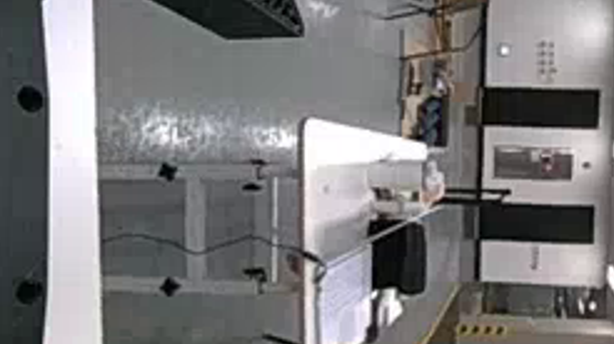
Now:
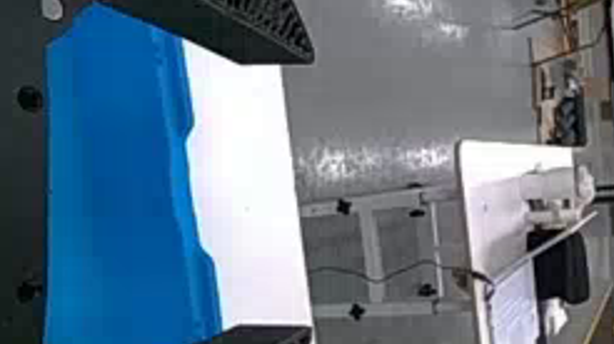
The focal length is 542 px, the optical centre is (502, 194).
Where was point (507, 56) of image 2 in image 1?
[377, 45]
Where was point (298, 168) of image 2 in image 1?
[116, 123]
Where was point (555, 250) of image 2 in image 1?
[394, 238]
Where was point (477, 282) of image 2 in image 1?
[308, 263]
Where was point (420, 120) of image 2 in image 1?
[272, 95]
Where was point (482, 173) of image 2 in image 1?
[327, 153]
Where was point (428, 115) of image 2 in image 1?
[282, 91]
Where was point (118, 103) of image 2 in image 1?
out of view
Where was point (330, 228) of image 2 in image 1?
[150, 195]
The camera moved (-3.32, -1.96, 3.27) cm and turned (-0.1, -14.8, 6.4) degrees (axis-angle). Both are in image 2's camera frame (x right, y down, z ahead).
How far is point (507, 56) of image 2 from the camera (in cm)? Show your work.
In image 1: (377, 45)
Lens distortion: small
With the camera's turn undone = (377, 45) rotated by (0.1, 14.8, -6.4) degrees = (504, 55)
Shift in x = 504 - 507 = -3 px, too small to triangulate
Estimated depth ≈ 400.2 cm
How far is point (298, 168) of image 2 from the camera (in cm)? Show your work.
In image 1: (116, 123)
Lens distortion: small
With the camera's turn undone = (116, 123) rotated by (0.1, 14.8, -6.4) degrees = (293, 162)
Shift in y = 162 - 168 = -6 px, too small to triangulate
Estimated depth ≈ 176.1 cm
